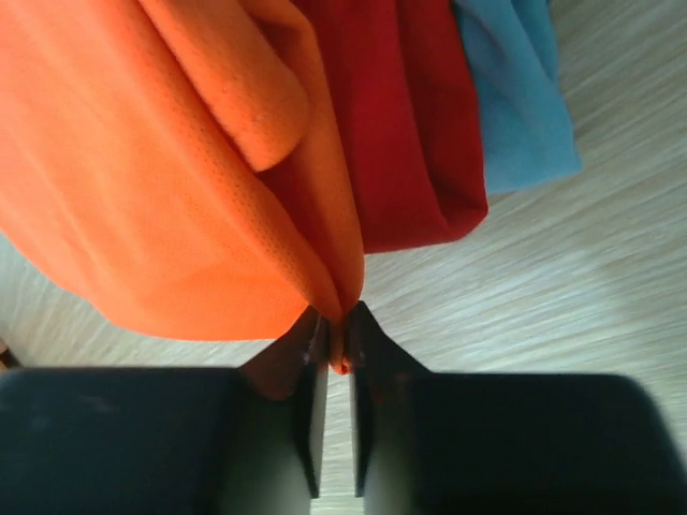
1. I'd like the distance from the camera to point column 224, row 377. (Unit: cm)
3.8
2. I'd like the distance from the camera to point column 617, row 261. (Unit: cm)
15.4
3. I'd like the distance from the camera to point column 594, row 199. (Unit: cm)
15.0
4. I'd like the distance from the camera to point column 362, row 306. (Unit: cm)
13.0
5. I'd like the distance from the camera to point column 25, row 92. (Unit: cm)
13.3
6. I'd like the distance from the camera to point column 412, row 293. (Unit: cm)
20.9
